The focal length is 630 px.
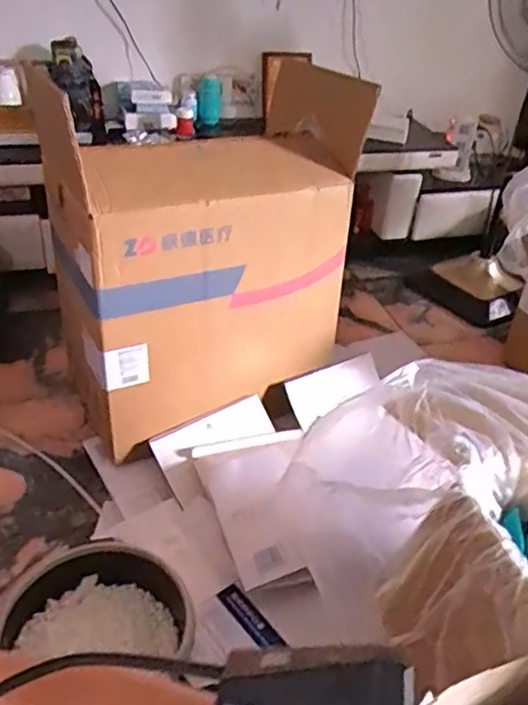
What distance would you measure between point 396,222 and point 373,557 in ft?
5.09

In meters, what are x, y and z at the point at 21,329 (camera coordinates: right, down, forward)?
(-0.679, -0.064, 1.769)

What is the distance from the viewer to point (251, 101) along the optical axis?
2.09 m

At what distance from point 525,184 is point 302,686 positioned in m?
1.40

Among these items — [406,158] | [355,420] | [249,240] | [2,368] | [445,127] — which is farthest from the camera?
[445,127]

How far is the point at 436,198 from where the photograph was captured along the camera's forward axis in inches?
81.85

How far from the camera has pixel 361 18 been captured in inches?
79.17

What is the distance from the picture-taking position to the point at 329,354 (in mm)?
1423

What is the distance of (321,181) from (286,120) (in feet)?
0.96

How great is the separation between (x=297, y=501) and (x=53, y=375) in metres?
0.95

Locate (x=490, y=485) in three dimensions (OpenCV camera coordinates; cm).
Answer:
(24.8, 14.5, 69.5)

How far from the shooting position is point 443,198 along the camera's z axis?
6.826 feet

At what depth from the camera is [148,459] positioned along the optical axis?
1292 mm

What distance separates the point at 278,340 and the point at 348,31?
130.6 centimetres

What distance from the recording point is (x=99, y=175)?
1.12 metres

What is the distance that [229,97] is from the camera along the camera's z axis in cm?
202.4

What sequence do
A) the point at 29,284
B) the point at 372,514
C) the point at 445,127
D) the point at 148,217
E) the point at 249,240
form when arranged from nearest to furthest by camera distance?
the point at 372,514
the point at 148,217
the point at 249,240
the point at 29,284
the point at 445,127

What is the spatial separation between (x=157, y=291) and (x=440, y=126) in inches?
58.10

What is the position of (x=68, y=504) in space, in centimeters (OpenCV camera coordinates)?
(-38.5, 29.9, 126.0)

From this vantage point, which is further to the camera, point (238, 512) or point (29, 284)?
point (29, 284)

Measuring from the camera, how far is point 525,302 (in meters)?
1.51

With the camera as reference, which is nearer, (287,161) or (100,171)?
(100,171)

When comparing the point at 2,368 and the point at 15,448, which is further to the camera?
the point at 2,368
